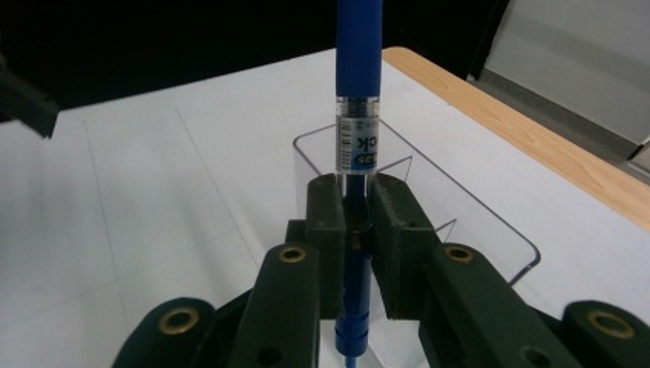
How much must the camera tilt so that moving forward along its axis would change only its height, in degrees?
44
